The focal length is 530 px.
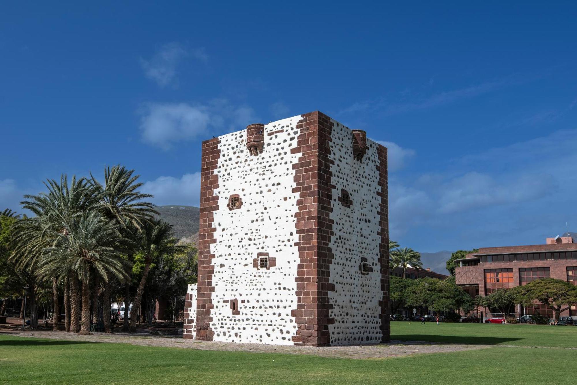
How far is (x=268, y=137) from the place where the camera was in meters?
21.1

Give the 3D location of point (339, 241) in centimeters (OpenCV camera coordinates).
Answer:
(194, 187, 2006)

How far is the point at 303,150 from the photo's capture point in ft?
65.3

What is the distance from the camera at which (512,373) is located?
10.5 m

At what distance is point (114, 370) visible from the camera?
10.3m

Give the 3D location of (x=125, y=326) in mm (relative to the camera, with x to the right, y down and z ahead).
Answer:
(-11510, 9481, 37500)

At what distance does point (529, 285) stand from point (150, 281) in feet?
140

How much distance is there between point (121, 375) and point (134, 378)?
51cm

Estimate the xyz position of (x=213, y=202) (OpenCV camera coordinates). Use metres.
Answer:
(-3.15, 0.44, 22.42)

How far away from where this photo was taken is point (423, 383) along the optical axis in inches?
357

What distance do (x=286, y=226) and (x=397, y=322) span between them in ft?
142

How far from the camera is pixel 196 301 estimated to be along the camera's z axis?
75.2 ft

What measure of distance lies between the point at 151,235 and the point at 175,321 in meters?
16.1

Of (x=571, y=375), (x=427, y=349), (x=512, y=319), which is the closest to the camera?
(x=571, y=375)

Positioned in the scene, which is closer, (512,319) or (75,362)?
(75,362)

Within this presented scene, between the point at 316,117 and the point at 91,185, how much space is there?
1975 centimetres

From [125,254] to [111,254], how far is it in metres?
4.47

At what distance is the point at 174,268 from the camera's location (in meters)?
44.9

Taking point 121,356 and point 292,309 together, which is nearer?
point 121,356

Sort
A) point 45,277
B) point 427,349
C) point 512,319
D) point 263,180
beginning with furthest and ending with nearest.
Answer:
point 512,319 > point 45,277 > point 263,180 > point 427,349

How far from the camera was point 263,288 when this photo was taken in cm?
1995

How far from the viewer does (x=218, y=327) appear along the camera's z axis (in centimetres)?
2133

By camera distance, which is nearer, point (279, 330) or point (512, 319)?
point (279, 330)
